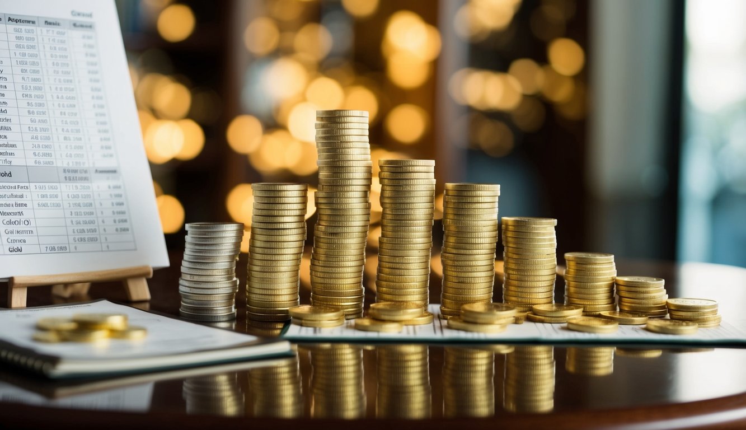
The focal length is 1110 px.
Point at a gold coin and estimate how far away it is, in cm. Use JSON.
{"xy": [474, 326], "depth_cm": 45.5}
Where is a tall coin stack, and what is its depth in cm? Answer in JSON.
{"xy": [341, 210], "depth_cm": 48.1}
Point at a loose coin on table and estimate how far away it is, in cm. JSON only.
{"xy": [592, 325], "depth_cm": 45.8}
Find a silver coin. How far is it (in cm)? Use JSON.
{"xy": [208, 290], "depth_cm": 47.8}
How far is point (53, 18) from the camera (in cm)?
55.0
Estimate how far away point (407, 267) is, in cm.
48.2
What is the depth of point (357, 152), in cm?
48.3
